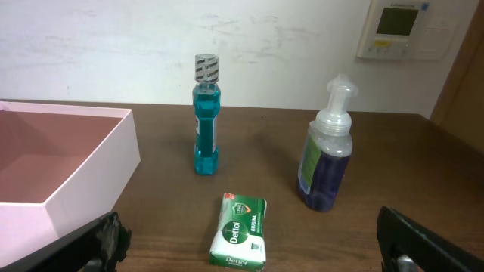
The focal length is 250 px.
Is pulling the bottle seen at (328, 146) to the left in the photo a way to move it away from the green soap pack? no
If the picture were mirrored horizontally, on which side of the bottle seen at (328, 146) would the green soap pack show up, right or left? right
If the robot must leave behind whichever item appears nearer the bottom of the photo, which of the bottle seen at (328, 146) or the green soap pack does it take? the bottle
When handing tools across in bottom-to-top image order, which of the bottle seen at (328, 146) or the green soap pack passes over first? the green soap pack
